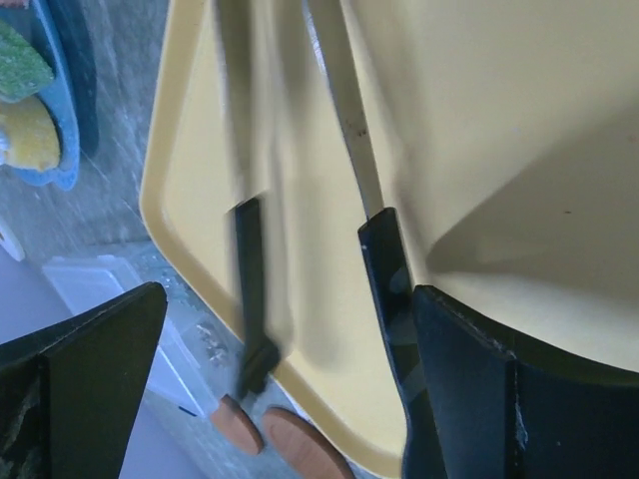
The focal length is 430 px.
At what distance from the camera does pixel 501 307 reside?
0.150 metres

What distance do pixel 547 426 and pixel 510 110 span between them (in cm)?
8.1

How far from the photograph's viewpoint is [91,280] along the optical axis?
320 mm

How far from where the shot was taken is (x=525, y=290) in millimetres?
141

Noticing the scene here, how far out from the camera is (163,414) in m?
0.662

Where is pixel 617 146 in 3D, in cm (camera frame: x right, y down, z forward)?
(7.0, -2.2, 10.4)

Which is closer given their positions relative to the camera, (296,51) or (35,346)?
(35,346)

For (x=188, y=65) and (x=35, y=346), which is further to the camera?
(x=188, y=65)

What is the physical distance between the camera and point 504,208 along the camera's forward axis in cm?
13.0

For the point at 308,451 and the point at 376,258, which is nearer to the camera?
the point at 376,258

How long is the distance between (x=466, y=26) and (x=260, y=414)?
351 mm

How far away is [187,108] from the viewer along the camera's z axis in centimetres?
20.0

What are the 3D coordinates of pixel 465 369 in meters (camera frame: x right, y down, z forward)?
(0.032, 0.029, 0.096)

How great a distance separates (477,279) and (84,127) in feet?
0.890

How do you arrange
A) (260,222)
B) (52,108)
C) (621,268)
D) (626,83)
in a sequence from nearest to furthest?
1. (626,83)
2. (621,268)
3. (260,222)
4. (52,108)

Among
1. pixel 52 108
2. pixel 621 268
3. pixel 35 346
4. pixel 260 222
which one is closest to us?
pixel 35 346

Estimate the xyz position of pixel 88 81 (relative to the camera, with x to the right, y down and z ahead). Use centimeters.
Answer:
(-13.7, -9.4, 25.1)

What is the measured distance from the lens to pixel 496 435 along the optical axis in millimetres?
80

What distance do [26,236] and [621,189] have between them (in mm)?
689

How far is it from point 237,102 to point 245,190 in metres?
0.044

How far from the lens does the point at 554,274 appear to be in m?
0.132

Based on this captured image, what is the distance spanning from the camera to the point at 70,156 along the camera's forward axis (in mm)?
304

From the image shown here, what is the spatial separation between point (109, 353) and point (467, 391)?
0.260 feet
